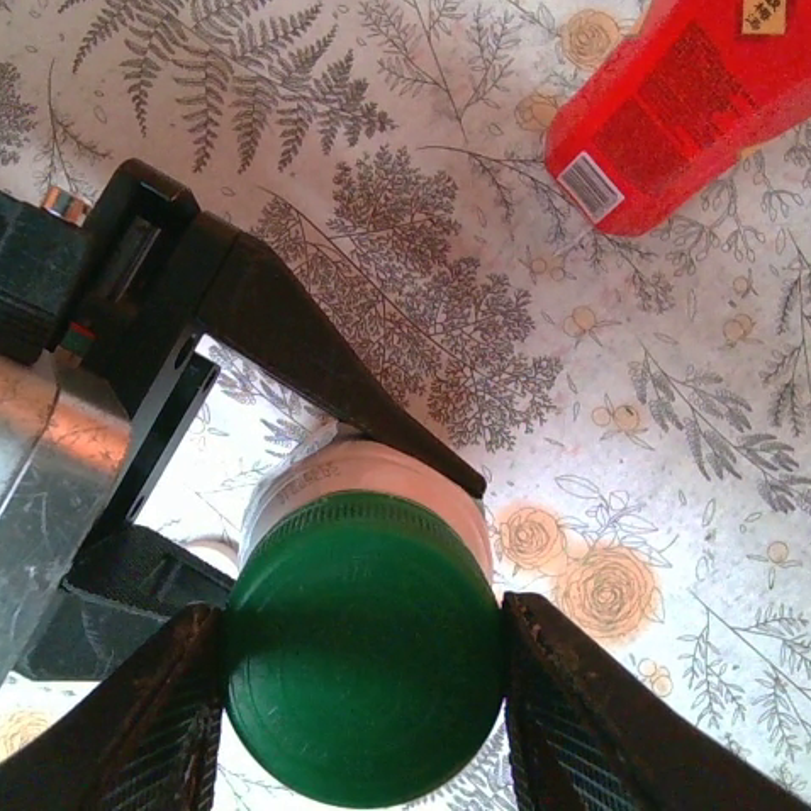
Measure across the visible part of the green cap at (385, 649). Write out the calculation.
Physical size ≈ 3.7 cm
Endpoints: (226, 649), (501, 649)
Size in the image = 501 − 226 = 275 px
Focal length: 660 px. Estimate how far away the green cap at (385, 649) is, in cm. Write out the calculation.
Depth = focal length × physical size ÷ size in the image = 660 × 3.7 ÷ 275 = 8.9 cm
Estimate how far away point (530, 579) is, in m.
0.29
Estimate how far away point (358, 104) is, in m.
0.29
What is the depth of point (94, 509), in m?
0.07
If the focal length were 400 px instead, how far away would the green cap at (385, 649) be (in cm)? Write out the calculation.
Depth = focal length × physical size ÷ size in the image = 400 × 3.7 ÷ 275 = 5.4 cm
